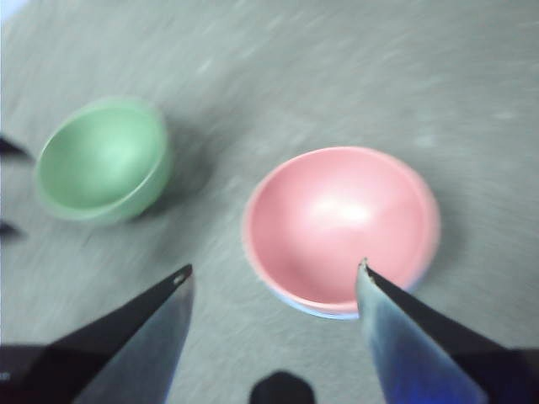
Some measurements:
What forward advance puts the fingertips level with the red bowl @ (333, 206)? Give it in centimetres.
23.7 centimetres.
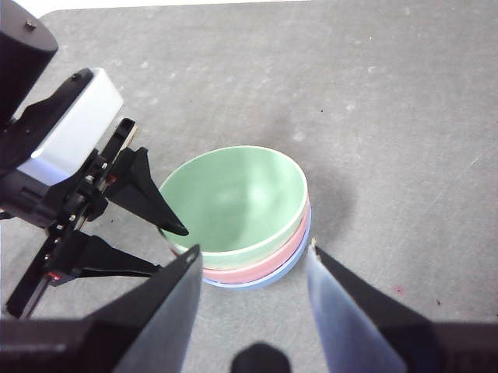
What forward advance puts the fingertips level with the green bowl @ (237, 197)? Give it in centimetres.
25.3 centimetres.
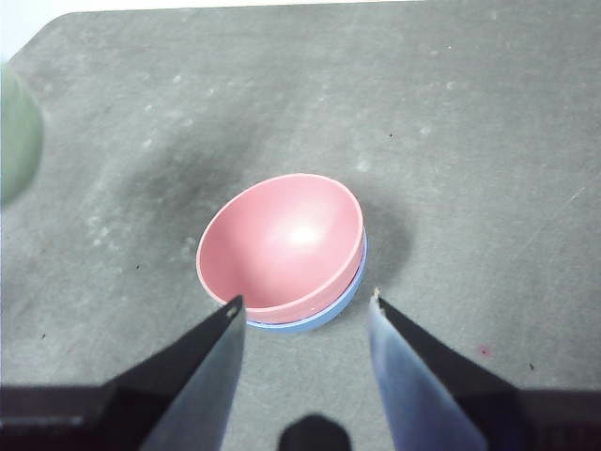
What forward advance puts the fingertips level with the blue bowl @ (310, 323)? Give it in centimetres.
16.8 centimetres.
